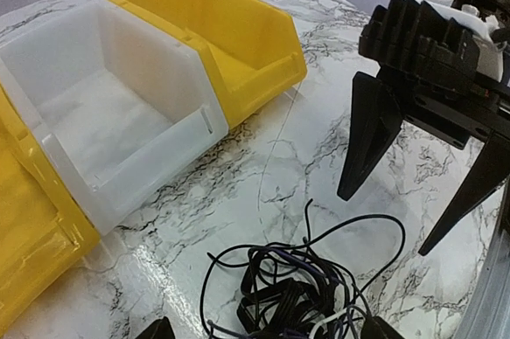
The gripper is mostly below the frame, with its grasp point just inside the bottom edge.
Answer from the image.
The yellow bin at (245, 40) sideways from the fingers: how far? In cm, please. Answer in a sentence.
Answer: The left-right offset of the yellow bin at (245, 40) with respect to the end effector is 2 centimetres left.
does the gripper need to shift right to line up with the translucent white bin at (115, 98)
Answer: no
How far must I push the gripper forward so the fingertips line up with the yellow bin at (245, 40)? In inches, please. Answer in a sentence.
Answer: The gripper's remaining advance to be level with the yellow bin at (245, 40) is 11 inches.
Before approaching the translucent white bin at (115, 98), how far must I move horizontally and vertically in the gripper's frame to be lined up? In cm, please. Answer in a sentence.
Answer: To line the gripper up with the translucent white bin at (115, 98) in its own frame, it should move 14 centimetres left and 6 centimetres up.
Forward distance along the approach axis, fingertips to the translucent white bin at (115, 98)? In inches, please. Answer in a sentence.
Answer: Depth-wise, along the approach, the translucent white bin at (115, 98) lies in front of the fingers by 8 inches.
